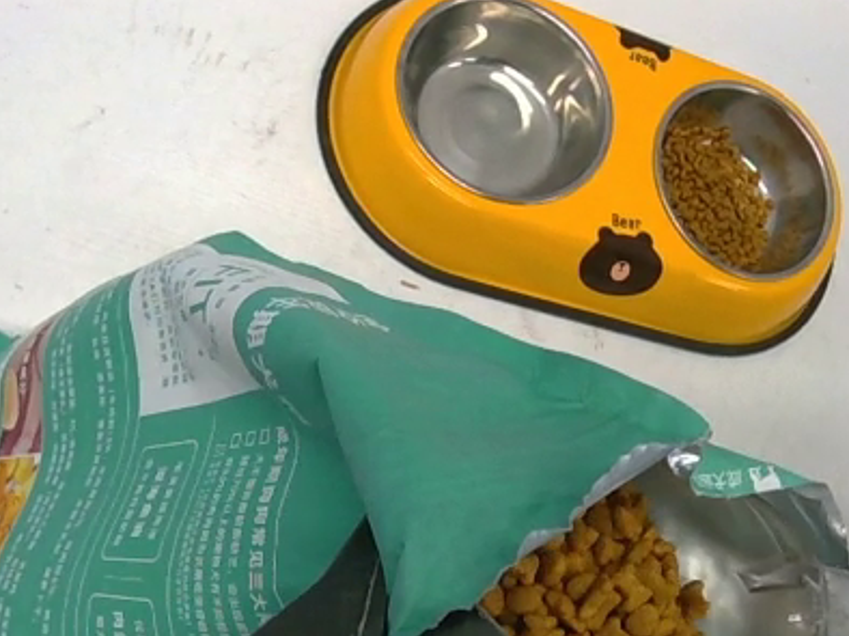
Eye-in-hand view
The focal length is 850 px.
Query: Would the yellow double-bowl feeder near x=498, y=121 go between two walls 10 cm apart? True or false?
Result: false
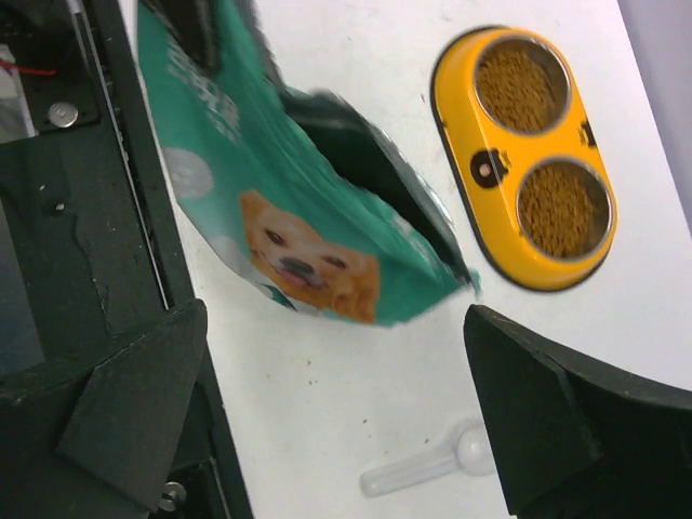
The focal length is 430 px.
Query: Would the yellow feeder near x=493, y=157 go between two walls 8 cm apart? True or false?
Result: false
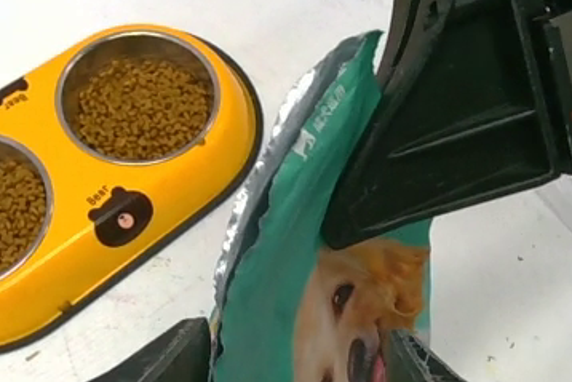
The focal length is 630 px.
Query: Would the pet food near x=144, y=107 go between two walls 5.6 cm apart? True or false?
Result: false
